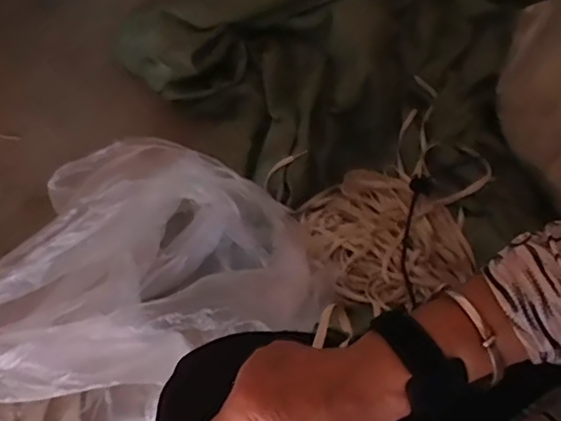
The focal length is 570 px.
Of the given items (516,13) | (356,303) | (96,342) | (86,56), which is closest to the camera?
(96,342)

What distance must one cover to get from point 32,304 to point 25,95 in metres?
0.606

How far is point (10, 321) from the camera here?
65.0 centimetres

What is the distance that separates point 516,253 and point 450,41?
0.741 metres

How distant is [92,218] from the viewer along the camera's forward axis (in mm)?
627

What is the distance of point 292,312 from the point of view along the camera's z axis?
0.670 metres

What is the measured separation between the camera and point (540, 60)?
2.587ft

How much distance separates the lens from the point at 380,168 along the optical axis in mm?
919

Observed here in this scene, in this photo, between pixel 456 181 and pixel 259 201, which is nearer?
pixel 259 201

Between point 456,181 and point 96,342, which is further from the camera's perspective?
point 456,181

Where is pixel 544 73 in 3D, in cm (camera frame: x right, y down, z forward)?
(36.1, -18.7, 78.3)

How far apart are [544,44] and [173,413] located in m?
0.686

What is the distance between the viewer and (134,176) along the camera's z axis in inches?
24.90

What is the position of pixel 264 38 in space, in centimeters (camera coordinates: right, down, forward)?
(-2.8, -30.0, 100.3)

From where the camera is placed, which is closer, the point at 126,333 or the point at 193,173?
the point at 126,333

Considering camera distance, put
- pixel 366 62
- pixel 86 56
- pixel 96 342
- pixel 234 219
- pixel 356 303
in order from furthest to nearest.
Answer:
1. pixel 86 56
2. pixel 366 62
3. pixel 356 303
4. pixel 234 219
5. pixel 96 342

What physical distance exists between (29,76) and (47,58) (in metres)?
0.053

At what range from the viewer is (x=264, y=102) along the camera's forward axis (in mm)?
896

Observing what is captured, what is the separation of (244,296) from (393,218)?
0.314 meters

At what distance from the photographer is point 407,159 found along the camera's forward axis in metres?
0.927

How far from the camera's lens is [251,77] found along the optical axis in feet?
3.248

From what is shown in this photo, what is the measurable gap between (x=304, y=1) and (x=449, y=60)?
0.900 ft

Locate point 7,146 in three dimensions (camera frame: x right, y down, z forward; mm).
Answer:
(-472, -110, 990)
